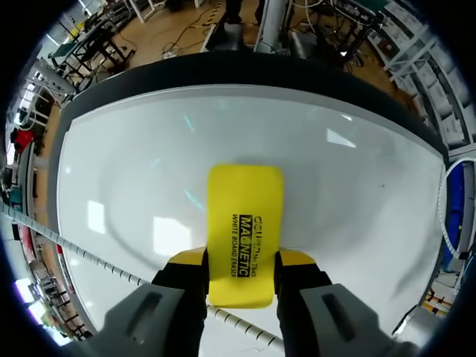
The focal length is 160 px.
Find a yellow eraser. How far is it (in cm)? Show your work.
Position in the image: (245, 193)
Edge pixels: (207, 236), (279, 236)
Span in pixels = 279 - 207 = 72 px
Actual span ≈ 4.4 cm
Depth = focal length * actual span / span in pixels = 160 * 4.4 / 72 = 9.8 cm
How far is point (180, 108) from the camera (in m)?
0.134
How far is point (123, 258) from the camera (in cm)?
12.2
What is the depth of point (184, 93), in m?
0.136
